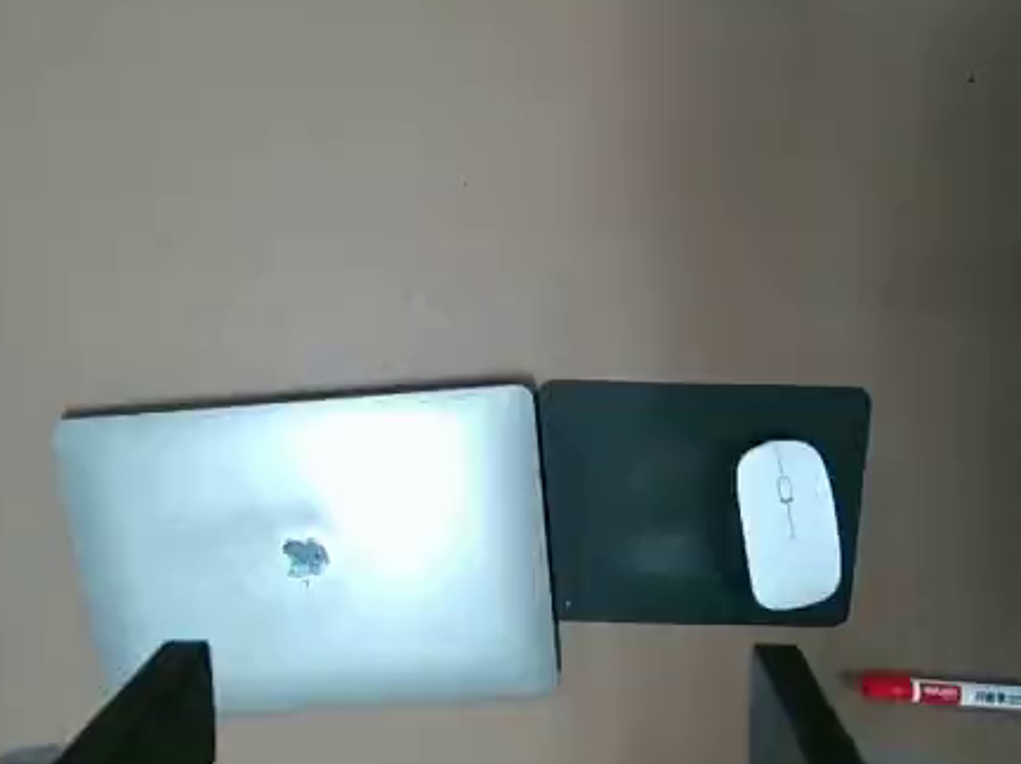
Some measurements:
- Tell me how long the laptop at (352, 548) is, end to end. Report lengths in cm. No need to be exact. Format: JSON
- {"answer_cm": 31}
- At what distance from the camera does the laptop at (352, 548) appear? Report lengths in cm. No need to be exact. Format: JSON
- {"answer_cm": 59}
